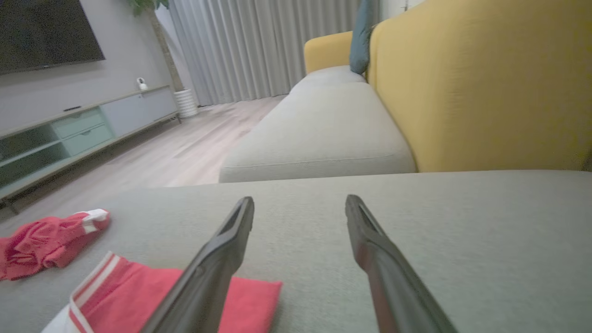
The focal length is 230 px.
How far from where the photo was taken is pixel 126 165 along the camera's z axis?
1925mm

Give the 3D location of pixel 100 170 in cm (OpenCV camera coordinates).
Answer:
(-170.5, -12.5, 193.8)

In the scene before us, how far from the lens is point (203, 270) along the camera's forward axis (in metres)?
0.070

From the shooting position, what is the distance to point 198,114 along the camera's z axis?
3.400 meters

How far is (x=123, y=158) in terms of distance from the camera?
6.908 feet

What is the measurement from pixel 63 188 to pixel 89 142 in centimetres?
46.1

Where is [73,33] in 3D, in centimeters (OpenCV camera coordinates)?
(-212.8, -145.3, 203.9)

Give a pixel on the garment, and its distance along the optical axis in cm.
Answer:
(138, 292), 22.2 cm

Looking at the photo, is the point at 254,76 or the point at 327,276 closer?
the point at 327,276

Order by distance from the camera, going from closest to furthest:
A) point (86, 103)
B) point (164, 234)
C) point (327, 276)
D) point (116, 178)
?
point (327, 276) < point (164, 234) < point (116, 178) < point (86, 103)

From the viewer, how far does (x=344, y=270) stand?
0.240 metres

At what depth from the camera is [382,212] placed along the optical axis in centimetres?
31.0

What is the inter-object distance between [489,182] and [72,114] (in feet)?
8.764

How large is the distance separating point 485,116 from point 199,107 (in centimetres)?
440.3

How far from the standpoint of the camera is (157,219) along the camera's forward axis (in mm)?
398

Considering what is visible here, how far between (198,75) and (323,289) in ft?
14.513

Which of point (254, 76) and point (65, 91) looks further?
point (254, 76)

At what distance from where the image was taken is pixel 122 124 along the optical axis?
222.9 cm
